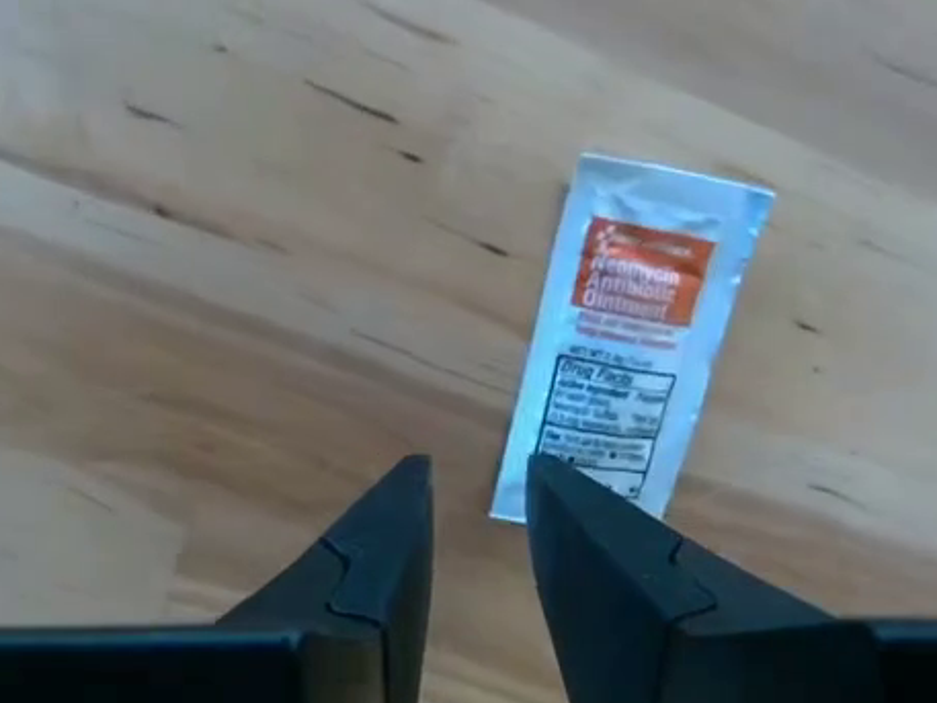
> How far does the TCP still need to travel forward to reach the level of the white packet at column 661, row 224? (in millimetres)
14
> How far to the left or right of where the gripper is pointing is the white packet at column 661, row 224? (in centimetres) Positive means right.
2.8
